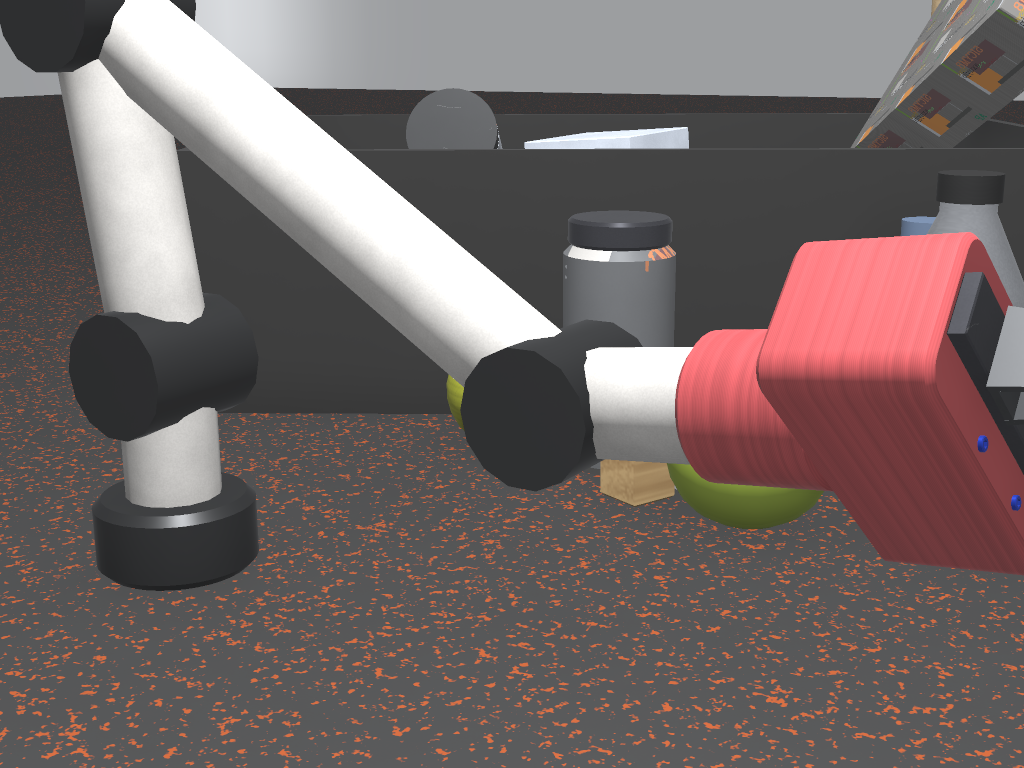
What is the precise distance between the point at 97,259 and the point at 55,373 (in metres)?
0.434

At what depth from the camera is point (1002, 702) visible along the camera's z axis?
493 mm

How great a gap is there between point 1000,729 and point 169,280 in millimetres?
378

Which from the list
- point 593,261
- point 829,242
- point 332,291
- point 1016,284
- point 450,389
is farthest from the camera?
point 332,291

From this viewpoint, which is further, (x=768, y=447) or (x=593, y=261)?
(x=593, y=261)

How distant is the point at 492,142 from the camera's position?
2.960 ft

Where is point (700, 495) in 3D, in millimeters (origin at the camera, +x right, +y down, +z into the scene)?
(91, 54, 645)

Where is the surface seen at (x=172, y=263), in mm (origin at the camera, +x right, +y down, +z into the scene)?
(-147, -52, 582)

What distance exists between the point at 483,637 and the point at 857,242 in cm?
23.2

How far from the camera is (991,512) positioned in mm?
415

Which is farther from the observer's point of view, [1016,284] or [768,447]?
[1016,284]

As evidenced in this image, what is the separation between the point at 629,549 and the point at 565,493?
86mm

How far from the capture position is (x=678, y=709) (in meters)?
0.489

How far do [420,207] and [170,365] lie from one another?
30.2 cm

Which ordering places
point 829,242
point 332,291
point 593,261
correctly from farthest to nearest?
point 332,291
point 593,261
point 829,242

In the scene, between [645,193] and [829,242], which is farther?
[645,193]

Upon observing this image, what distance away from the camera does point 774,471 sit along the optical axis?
45.2 centimetres

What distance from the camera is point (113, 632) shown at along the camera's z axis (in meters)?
0.554

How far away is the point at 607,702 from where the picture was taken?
0.494 metres

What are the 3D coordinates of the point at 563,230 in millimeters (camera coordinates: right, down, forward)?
(32, -96, 841)

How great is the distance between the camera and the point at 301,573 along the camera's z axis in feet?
2.016

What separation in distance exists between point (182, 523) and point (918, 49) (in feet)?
2.570

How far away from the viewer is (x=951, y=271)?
1.263 feet
